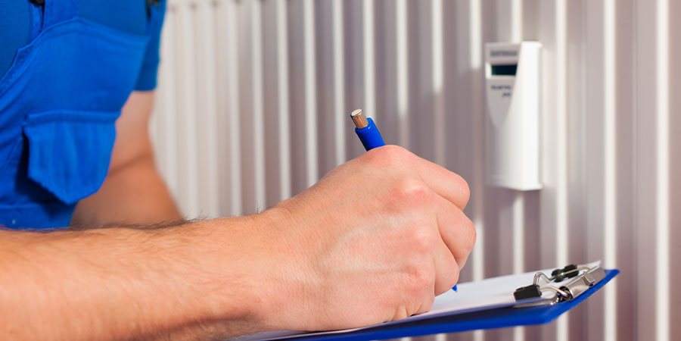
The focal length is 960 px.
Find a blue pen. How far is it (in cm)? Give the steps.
Position in the image: (368, 133)
Endpoints: (355, 111), (455, 289)
Apparent size = sqrt((455 - 355)^2 + (289 - 111)^2) = 204 px
True size ≈ 12.0 cm
Distance from the camera = focal length * true size / apparent size = 960 * 12.0 / 204 = 56.5 cm
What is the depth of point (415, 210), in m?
0.529
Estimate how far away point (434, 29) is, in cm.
69.2
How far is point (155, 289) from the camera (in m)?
0.494
